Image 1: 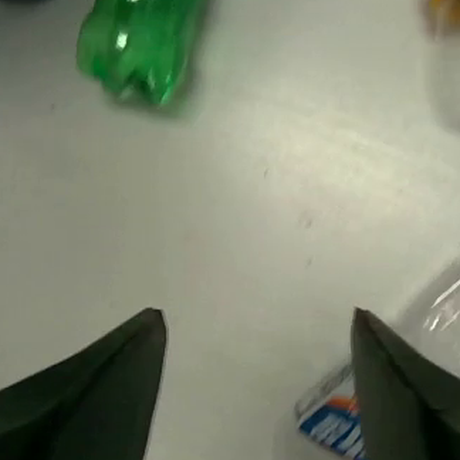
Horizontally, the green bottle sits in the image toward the left.
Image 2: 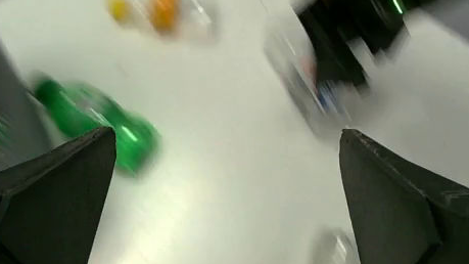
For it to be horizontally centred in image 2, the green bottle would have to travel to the right.
